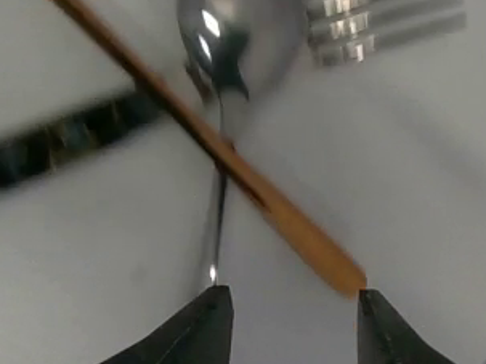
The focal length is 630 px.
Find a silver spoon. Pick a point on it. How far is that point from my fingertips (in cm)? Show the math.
Where the fingertips would meet: at (291, 302), depth ≈ 14.9 cm
Silver spoon: at (243, 21), depth ≈ 16.9 cm
Ahead = object depth - fingertip depth = 16.9 - 14.9 = 2.0 cm
Right of the fingertips ≈ -1.4 cm
Down from the fingertips ≈ -7.3 cm
Distance = √(ahead² + right² + down²) = √(2.0² + (-1.4)² + (-7.3)²) = 7.7 cm
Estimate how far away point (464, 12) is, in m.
0.203
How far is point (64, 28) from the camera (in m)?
0.155
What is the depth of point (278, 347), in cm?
21.4
